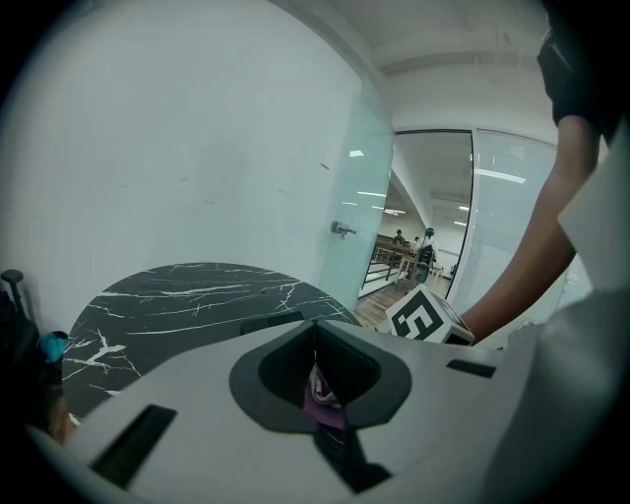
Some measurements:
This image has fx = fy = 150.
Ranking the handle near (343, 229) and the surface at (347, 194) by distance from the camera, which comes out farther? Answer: The surface at (347, 194)
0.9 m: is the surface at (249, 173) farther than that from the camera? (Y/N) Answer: N
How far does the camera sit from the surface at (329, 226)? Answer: ~107.1 cm
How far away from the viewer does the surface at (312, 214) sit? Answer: ~95.6 cm
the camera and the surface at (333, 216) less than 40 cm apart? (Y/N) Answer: N
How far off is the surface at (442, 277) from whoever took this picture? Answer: ~368.2 cm
